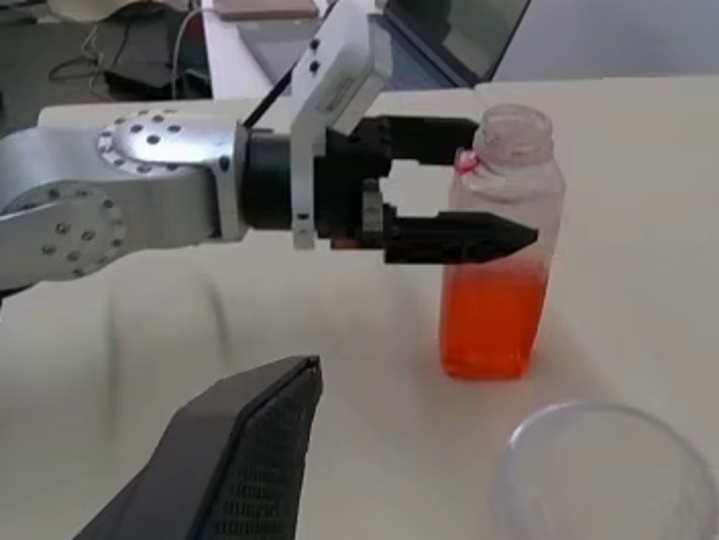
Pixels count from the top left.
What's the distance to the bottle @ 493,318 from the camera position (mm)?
Along the camera's viewing axis, the bottle @ 493,318 is 426 millimeters out.
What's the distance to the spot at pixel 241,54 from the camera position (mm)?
Along the camera's viewing axis, the spot at pixel 241,54 is 1108 millimeters out.
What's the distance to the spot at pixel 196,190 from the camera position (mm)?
Along the camera's viewing axis, the spot at pixel 196,190 is 389 millimeters out.
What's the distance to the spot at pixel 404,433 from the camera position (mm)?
Along the camera's viewing axis, the spot at pixel 404,433 is 422 millimeters out.
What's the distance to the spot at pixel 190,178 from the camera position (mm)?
Along the camera's viewing axis, the spot at pixel 190,178 is 384 millimeters out.
